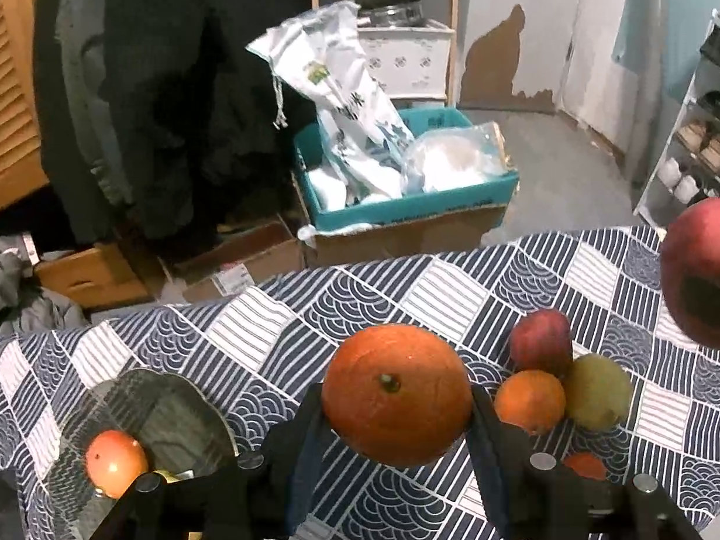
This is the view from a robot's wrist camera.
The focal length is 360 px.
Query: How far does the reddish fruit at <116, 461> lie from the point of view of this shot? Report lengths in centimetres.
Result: 22 cm.
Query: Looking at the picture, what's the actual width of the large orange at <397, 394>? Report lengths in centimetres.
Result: 4 cm.
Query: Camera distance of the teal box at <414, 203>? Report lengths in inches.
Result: 21 in.
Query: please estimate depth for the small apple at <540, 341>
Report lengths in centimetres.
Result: 30 cm.
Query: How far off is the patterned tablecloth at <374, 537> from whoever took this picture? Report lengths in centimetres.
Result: 24 cm.
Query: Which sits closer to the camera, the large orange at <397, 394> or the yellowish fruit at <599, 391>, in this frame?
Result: The large orange.
